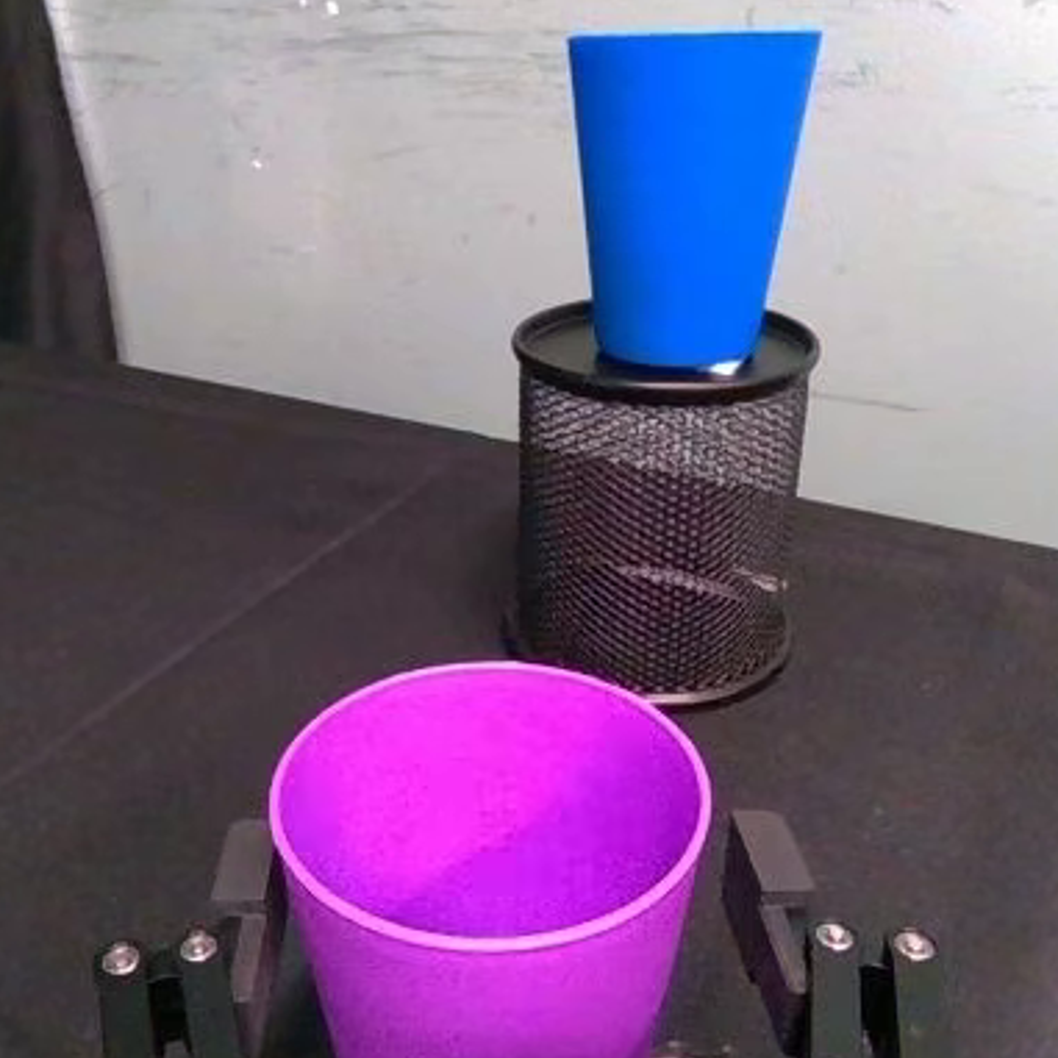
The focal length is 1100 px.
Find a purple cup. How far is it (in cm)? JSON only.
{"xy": [492, 828], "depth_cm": 17.2}
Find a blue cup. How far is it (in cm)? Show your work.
Position in the image: (690, 120)
Edge pixels: (584, 201), (784, 201)
Apparent size = 784 − 584 = 200 px
Physical size ≈ 5.0 cm
Distance from the camera = focal length × physical size / apparent size = 1100 × 5.0 / 200 = 27.5 cm
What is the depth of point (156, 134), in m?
0.937
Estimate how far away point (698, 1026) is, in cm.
21.7
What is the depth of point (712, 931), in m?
0.240
